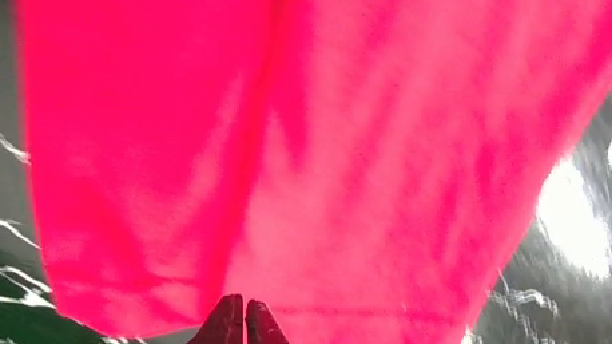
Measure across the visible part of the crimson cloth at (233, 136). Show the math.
Real size ≈ 19.7 cm
Opposite edges: (27, 136), (577, 136)
Apparent size = 577 - 27 = 550 px
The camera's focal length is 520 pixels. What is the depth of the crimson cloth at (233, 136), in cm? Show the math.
Depth = focal length × real size / apparent size = 520 × 19.7 / 550 = 18.6 cm
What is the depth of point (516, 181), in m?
0.20
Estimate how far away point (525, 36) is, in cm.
16.7
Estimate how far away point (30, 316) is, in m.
0.23
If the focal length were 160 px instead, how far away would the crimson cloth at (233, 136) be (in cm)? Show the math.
Depth = focal length × real size / apparent size = 160 × 19.7 / 550 = 5.7 cm
